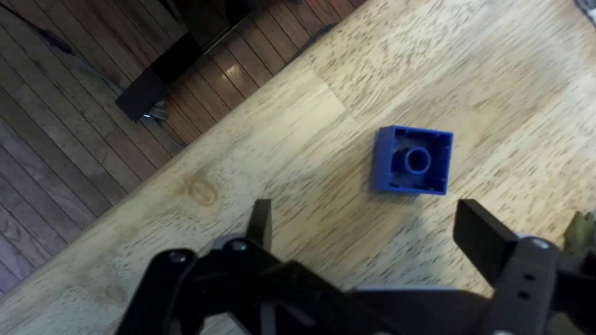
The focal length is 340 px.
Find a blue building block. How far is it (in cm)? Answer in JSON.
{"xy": [412, 151], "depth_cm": 16.7}
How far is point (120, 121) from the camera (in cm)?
104.7
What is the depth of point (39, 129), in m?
1.026
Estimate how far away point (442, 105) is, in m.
0.187
